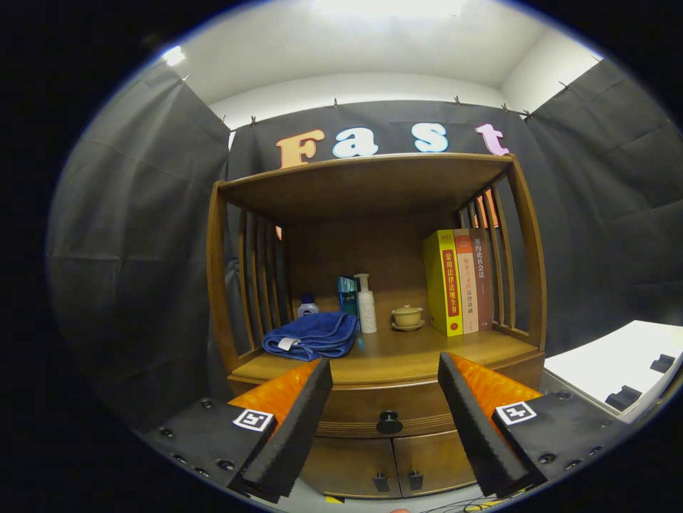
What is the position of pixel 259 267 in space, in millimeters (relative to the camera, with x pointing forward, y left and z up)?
(568, 210, -30)

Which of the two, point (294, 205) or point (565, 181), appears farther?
point (565, 181)

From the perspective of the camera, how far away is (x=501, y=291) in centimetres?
42.8

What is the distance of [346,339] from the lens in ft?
1.483

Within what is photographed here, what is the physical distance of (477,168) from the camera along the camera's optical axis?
14.60 inches

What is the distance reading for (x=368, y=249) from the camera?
0.711 m

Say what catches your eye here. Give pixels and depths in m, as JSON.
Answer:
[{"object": "folded blue towel", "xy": [311, 335], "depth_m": 0.451}, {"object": "closed drawer", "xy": [383, 407], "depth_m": 0.290}, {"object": "home-style wooden cabinet", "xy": [376, 285], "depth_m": 0.692}, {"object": "counter", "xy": [412, 353], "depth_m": 0.411}]

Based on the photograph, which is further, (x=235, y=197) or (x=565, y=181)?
(x=565, y=181)

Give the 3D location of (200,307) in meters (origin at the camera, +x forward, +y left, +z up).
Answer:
(0.841, 0.610, -0.233)

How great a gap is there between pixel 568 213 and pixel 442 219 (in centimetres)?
83.6

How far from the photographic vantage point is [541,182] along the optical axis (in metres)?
0.799

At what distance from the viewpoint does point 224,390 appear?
76.7cm

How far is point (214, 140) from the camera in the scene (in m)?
1.016

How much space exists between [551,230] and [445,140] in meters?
0.731

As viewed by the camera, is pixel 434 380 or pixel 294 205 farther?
pixel 294 205

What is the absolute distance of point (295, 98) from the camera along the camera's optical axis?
1.176 metres

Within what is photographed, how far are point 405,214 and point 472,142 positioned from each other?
2.336ft

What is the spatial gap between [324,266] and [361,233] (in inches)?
6.44
